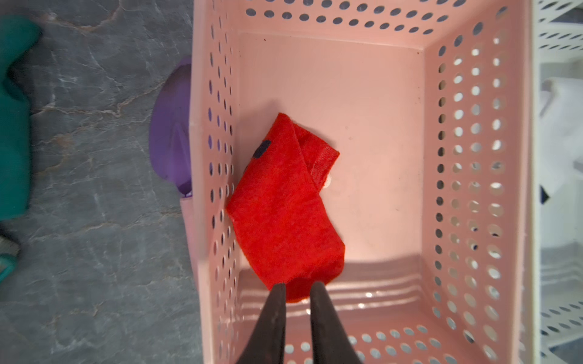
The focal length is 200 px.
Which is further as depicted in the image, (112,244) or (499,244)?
(112,244)

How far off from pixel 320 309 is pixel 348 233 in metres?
0.138

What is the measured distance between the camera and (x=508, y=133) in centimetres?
14.6

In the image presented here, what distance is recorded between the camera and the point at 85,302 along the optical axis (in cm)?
17.7

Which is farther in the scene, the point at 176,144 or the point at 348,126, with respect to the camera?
the point at 348,126

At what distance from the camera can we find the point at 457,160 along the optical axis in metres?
0.181

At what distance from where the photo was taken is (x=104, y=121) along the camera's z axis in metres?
0.174

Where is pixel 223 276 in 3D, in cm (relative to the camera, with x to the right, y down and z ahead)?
(-4.7, 6.0, 13.5)

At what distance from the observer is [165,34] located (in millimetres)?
179

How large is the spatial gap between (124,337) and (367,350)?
217 millimetres

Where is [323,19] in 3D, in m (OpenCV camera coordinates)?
(0.026, -0.130, 0.177)

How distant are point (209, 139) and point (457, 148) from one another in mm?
208

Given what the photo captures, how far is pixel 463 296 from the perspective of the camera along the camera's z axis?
17.8 centimetres

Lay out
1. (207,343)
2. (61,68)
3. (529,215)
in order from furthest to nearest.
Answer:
(61,68), (529,215), (207,343)

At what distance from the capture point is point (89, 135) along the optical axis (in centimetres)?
17.3

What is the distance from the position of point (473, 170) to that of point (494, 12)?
0.362 feet

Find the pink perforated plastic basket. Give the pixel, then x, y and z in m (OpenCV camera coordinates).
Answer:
(467, 157), at (0.147, -0.017, 0.173)

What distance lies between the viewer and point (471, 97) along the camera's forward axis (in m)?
0.169
